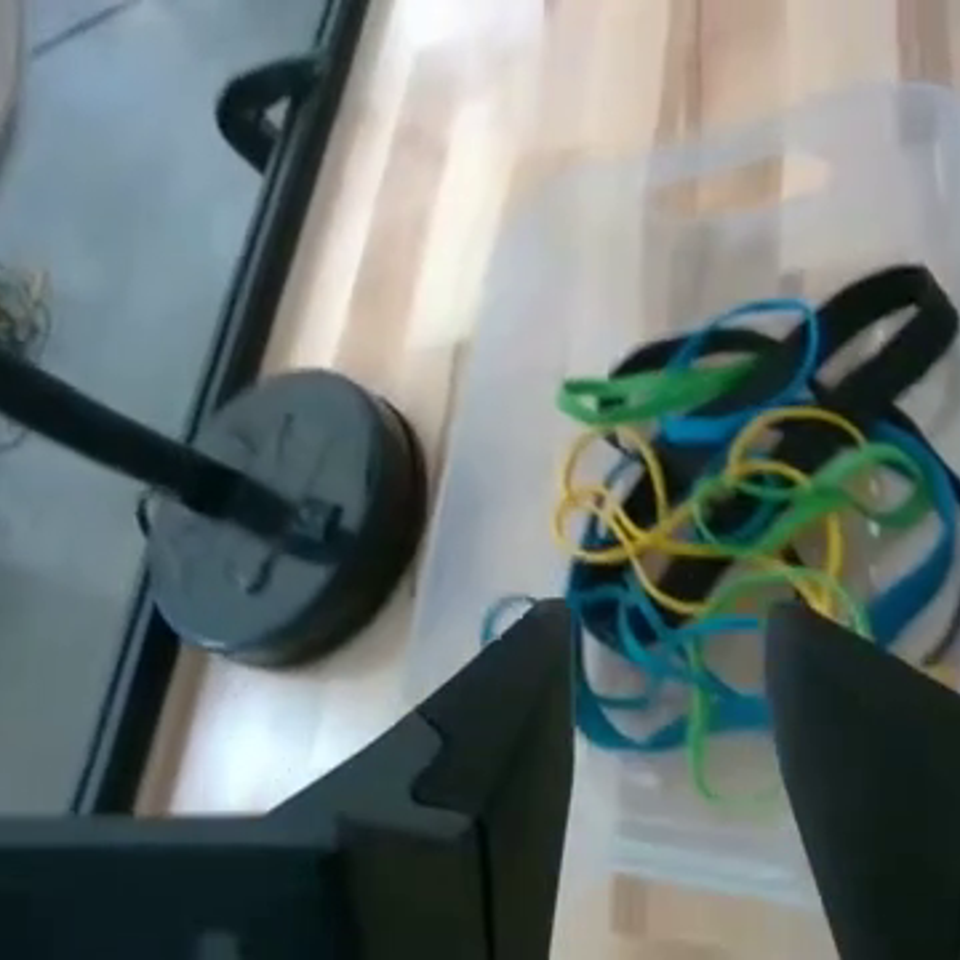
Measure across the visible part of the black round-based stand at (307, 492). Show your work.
Actual span ≈ 11.7 cm
Opposite edges: (215, 651), (367, 391)
Apparent span = √((367 − 215)² + (651 − 391)²) = 301 px
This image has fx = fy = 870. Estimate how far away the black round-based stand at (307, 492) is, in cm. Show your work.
Distance = focal length × actual span ÷ apparent span = 870 × 11.7 ÷ 301 = 33.8 cm
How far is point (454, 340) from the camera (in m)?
0.381
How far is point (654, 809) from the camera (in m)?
0.259
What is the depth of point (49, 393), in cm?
30.6
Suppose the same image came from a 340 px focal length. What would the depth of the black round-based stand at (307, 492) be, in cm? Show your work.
Distance = focal length × actual span ÷ apparent span = 340 × 11.7 ÷ 301 = 13.2 cm
